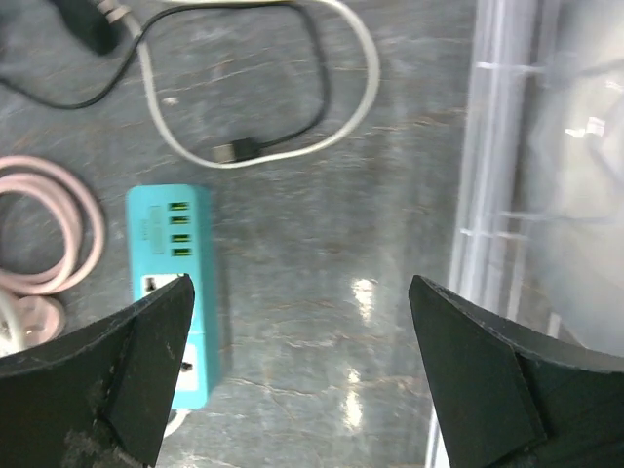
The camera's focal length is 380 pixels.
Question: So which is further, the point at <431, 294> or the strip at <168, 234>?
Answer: The strip at <168, 234>.

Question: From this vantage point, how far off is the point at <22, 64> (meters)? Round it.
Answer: 0.29 meters.

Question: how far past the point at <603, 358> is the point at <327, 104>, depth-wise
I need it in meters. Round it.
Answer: 0.20 meters.

